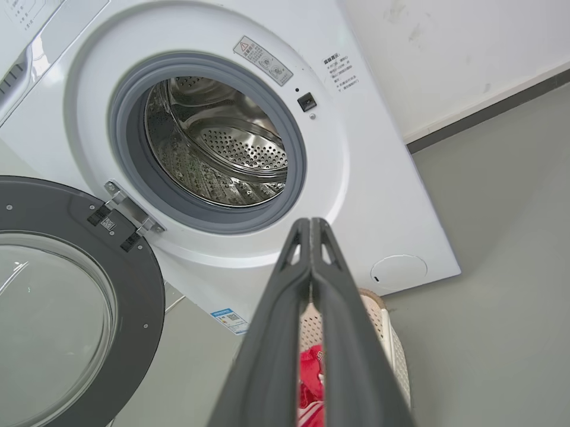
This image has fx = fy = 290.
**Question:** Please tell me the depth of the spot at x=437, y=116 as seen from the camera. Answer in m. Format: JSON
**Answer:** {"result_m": 0.950}

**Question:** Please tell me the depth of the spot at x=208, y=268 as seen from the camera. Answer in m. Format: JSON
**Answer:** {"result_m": 0.674}

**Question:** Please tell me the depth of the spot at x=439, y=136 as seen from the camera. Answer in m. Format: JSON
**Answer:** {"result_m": 0.986}

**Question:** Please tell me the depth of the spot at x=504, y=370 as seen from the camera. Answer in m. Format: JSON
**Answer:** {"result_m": 0.448}

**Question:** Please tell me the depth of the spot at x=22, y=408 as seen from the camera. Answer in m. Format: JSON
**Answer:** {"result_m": 0.452}

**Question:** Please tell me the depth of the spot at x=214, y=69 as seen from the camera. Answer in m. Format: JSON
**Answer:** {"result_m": 0.422}

